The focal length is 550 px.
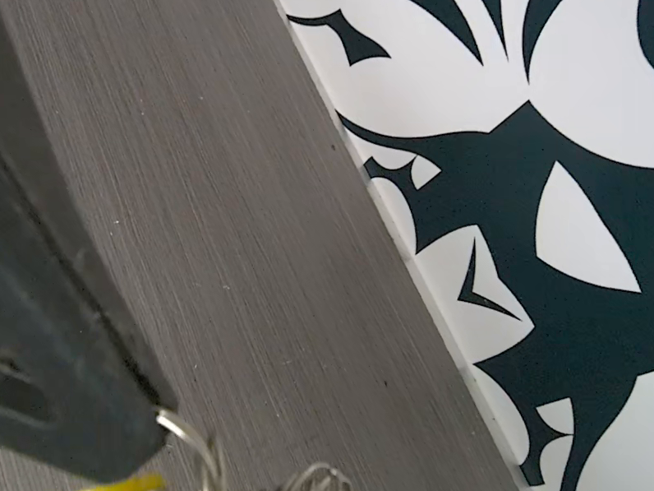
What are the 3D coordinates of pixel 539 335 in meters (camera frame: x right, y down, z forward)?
(0.191, 0.080, 0.572)

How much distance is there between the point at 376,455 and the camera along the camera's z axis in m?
0.50

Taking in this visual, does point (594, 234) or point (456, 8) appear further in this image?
point (456, 8)

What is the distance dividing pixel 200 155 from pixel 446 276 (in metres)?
0.29

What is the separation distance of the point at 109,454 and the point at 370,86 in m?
0.62

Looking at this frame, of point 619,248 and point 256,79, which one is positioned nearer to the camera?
point 619,248

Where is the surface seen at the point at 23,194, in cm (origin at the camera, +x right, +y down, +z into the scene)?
(-4.4, -0.7, 7.3)

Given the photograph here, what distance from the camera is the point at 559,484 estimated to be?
0.59m

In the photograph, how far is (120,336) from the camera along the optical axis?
8.0cm

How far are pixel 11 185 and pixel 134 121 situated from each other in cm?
48.2

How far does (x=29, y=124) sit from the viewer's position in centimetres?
7.8

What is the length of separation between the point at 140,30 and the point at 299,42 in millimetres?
229

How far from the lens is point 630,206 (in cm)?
49.7

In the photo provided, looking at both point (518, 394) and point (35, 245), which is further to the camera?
point (518, 394)

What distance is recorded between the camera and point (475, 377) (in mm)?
629

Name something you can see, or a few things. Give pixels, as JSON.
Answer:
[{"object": "small ring", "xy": [209, 481]}]

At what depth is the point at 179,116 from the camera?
21.61 inches

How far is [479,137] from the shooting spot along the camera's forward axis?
1.898 ft
